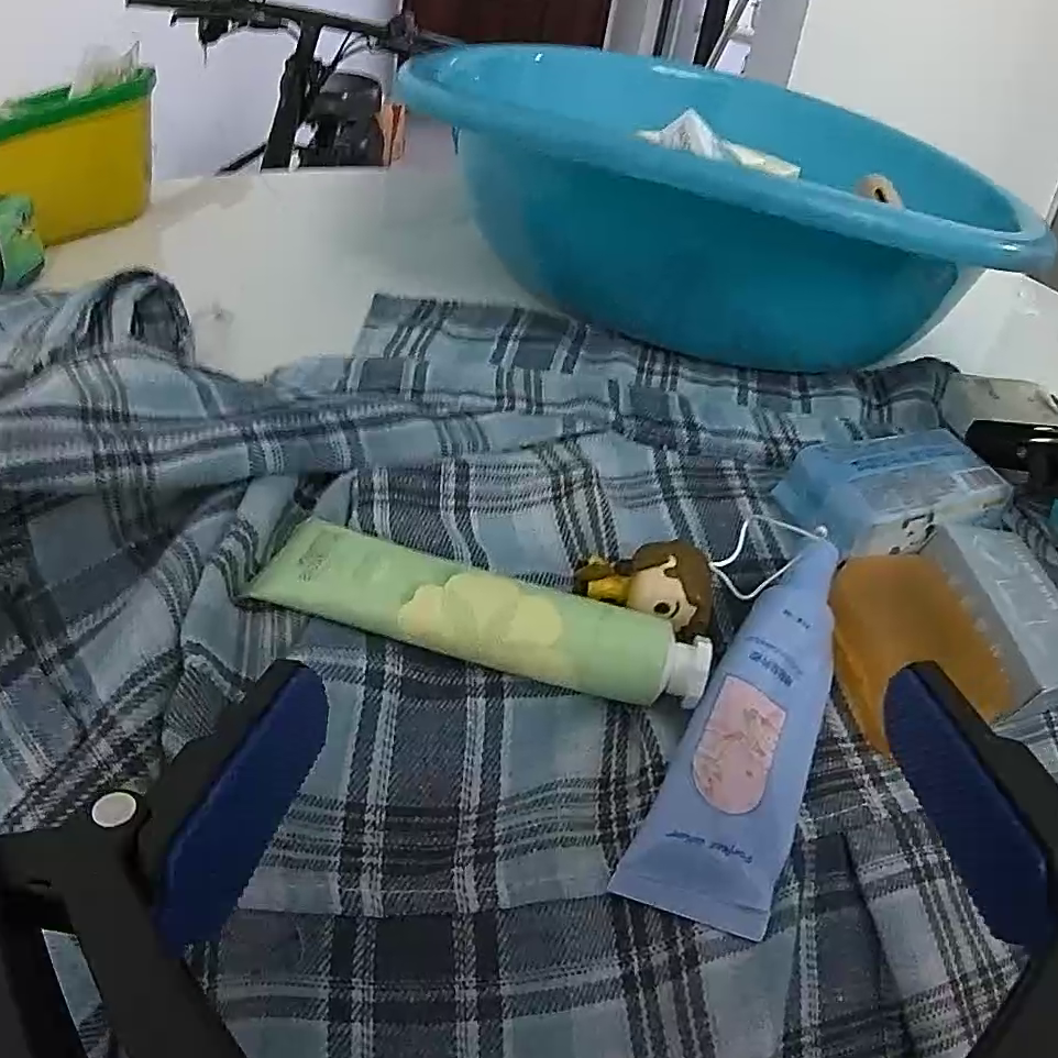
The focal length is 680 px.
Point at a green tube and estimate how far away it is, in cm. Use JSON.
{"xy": [475, 619], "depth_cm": 15.1}
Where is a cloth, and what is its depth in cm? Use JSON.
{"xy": [443, 827], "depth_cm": 12.6}
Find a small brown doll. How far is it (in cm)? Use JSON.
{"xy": [663, 586], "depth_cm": 16.1}
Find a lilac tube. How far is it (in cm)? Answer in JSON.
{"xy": [749, 738], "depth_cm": 14.4}
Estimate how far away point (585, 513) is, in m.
0.197
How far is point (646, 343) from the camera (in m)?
0.285
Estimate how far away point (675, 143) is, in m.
0.302
